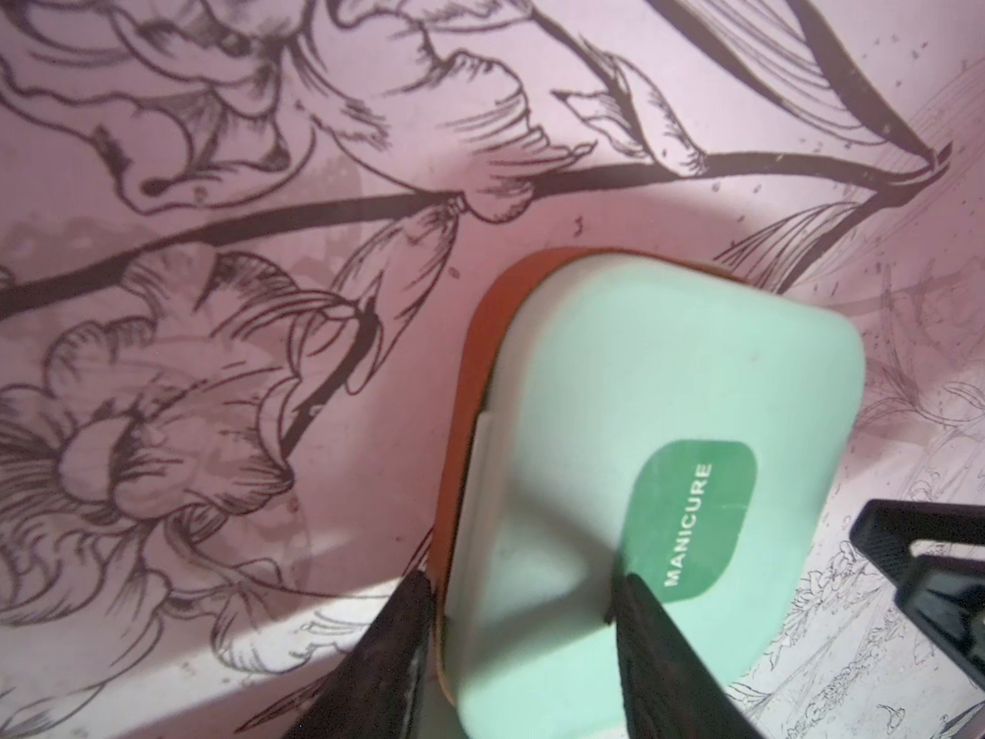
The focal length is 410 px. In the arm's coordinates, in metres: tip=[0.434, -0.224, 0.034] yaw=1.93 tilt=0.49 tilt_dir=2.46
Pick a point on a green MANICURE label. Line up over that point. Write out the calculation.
Green MANICURE label: at (694, 486)
Going straight down, the gripper lands at: (523, 597)
Gap right in the image ≈ 0.038 m
Gap up in the image ≈ 0.023 m
Image right, in the arm's axes = (cos(yaw), sin(yaw)) = (cos(1.93), sin(1.93)) = (-0.352, 0.936)
Image up, in the arm's axes = (-sin(yaw), cos(yaw)) = (-0.936, -0.352)
Move = gap right · image right + gap up · image up = 0.038 · (-0.352, 0.936) + 0.023 · (-0.936, -0.352) = (-0.035, 0.027) m
Target = tip + move = (0.434, -0.224) + (-0.035, 0.027) = (0.399, -0.197) m
Distance to move = √((-0.035)² + 0.027²) = 0.044 m
Lined up before moving (within 0.02 m)? 0.044 ≥ 0.02, so no
